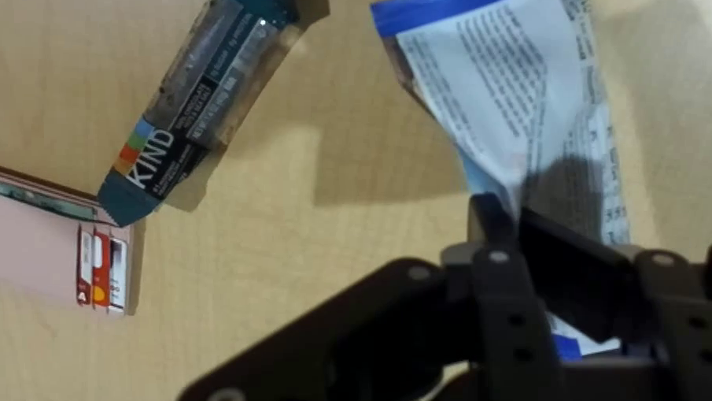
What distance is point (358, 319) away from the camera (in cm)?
10.5

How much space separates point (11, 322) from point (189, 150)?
207 mm

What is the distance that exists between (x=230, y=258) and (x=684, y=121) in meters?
0.26

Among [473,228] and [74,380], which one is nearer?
[473,228]

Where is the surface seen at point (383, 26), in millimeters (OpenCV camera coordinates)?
(8, -47, 155)

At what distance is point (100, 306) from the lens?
0.38 m

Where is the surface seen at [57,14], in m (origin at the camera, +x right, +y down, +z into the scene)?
(-0.155, -0.098, 0.313)

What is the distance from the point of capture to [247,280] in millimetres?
358

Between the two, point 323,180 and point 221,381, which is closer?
point 221,381

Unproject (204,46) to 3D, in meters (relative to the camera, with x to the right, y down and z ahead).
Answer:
(-0.072, -0.074, 0.281)

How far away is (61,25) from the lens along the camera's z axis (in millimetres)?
315

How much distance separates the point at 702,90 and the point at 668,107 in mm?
16

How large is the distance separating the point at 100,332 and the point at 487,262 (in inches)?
13.70

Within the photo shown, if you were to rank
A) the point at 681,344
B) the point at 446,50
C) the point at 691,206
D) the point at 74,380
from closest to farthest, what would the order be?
the point at 681,344 → the point at 446,50 → the point at 691,206 → the point at 74,380

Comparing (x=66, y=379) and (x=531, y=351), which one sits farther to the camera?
(x=66, y=379)

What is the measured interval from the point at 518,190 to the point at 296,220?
0.643ft

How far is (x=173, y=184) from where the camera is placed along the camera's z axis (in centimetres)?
32.0

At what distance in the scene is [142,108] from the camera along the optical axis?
325 mm

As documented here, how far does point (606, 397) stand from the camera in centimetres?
8.7

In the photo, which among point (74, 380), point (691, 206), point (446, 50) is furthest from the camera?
point (74, 380)

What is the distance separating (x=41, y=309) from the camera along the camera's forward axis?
1.325 ft

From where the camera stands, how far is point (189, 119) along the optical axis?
0.30 meters

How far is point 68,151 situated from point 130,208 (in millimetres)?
60
